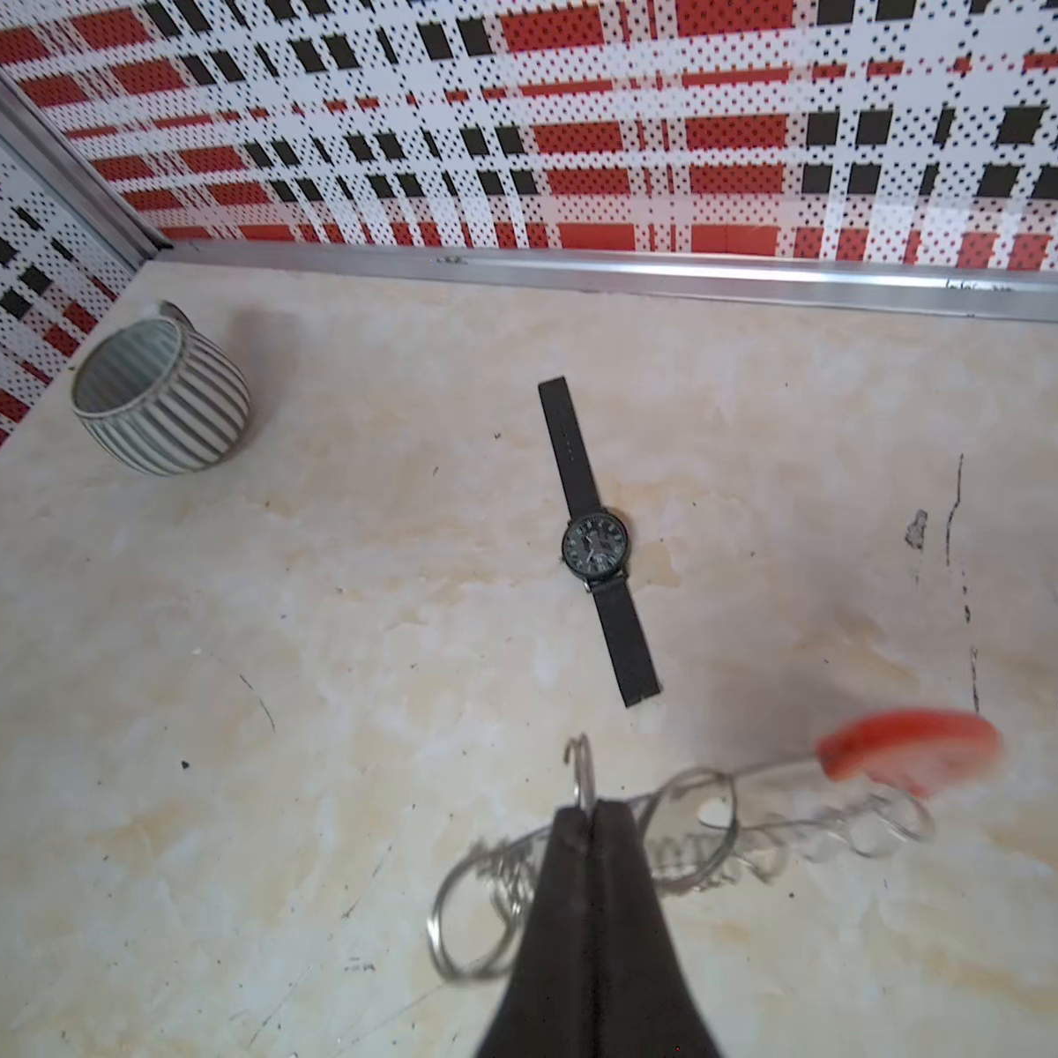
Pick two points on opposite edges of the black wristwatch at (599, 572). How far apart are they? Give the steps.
True span ≈ 21.8 cm
Edges: (560, 377), (627, 705)
Span in the image = sqrt((627 - 560)^2 + (705 - 377)^2) = 335 px
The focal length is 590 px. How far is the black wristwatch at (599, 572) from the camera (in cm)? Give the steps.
Depth = focal length * true span / span in the image = 590 * 21.8 / 335 = 38.4 cm
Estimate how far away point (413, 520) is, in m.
0.40
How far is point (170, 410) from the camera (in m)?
0.40
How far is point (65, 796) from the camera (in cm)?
35.8
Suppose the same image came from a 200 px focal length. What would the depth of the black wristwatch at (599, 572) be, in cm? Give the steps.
Depth = focal length * true span / span in the image = 200 * 21.8 / 335 = 13.0 cm
